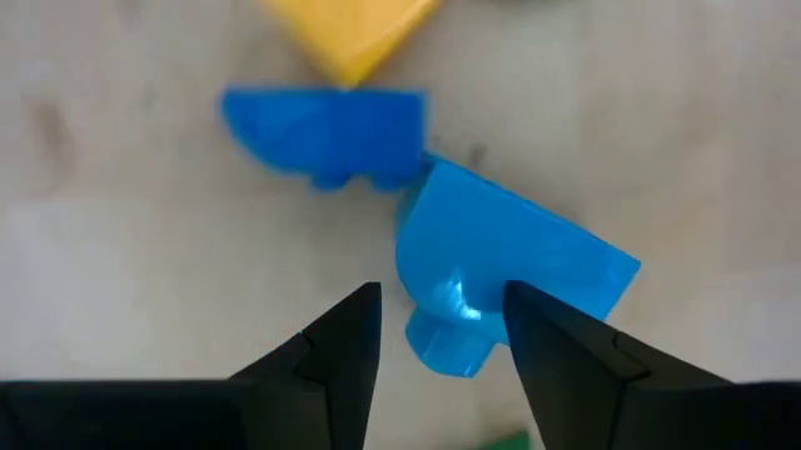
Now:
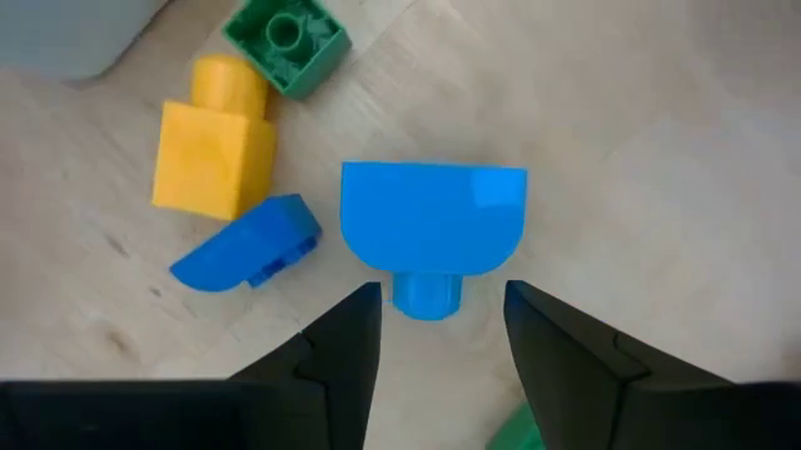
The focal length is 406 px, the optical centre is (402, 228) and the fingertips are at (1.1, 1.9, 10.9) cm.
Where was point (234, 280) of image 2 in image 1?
[302, 165]
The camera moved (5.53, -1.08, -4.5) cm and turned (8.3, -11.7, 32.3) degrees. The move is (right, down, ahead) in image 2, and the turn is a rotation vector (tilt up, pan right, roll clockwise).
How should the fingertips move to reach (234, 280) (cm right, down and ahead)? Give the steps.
Same point in image 1: (302, 165)
Lens distortion: small
Without the rotation = (302, 165) rotated by (-8.3, 11.7, -32.3) degrees = (382, 261)
Shift in x = 382 - 234 = 148 px
Pixels from centre = 382 - 402 = -20 px
Depth = (focal length * move right - pixels from centre * move ahead) / shift = (406 * 5.53 - (-20) * (-4.5)) / 148 = (2245.18 - 90) / 148 = 2155.18 / 148 = 14.6 cm
Right of the camera = (x - centre x) * depth / focal length = (234 - 402) * 14.6 / 406 = -6.0 cm
Down from the camera = (y - centre y) * depth / focal length = (280 - 228) * 14.6 / 406 = 1.9 cm
Offset = (right, down, depth) - fingertips = (-6.0, 1.9, 14.6) - (1.1, 1.9, 10.9) = (-7.1, 0.0, 3.7) cm
Would the fingertips close on that exact spot? no
